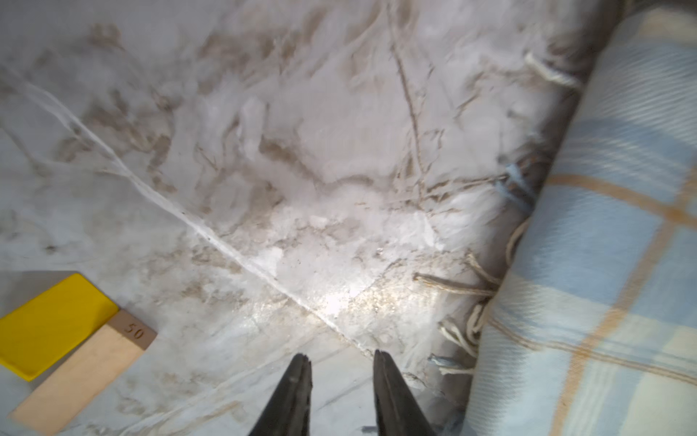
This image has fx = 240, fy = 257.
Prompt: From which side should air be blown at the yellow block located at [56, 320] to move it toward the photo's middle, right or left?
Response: left

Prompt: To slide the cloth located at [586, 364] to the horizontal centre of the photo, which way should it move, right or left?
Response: left

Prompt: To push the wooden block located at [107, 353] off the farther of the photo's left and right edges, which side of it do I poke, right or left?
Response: left

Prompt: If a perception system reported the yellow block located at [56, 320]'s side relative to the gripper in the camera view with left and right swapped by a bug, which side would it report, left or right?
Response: right

